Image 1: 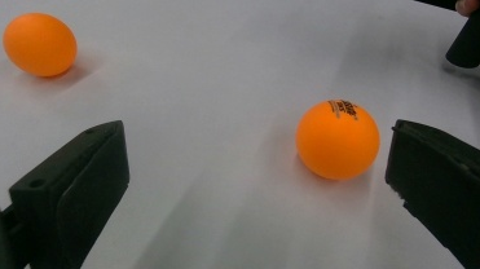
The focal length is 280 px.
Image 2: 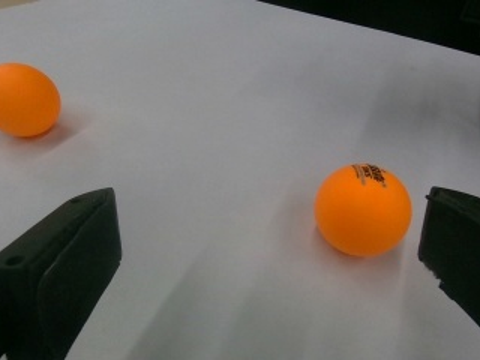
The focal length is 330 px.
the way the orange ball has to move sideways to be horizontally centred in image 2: left.
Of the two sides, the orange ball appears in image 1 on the right.
